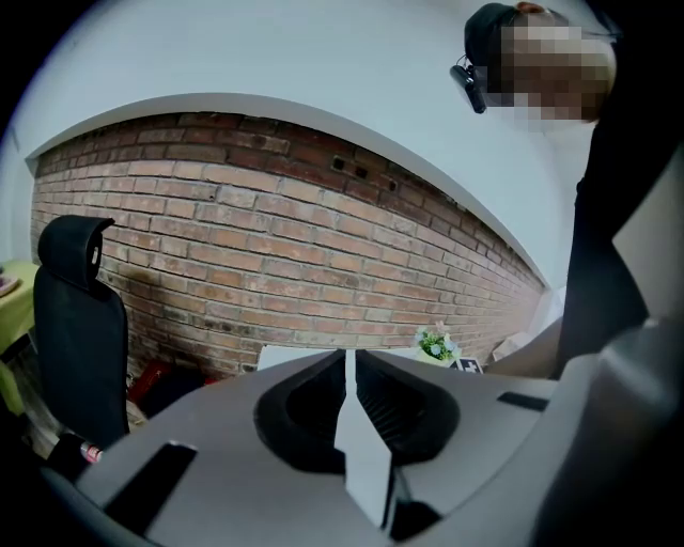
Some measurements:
Operator: What depth does the camera see the surface at column 280, row 340 at in centimeters?
Robot: 52.5 cm
Operator: Can you tell how far the surface at column 214, row 248 is from the camera in centimeters?
Robot: 40.1 cm
Operator: Check whether the distance from the camera to the surface at column 231, row 264 exceeds 20 cm.
Robot: yes
Operator: From the camera, how far is the surface at column 314, row 329 in centimeters?
Robot: 55.1 cm
Operator: depth of the surface at column 261, row 361
In centimeters, please.
Robot: 42.6 cm
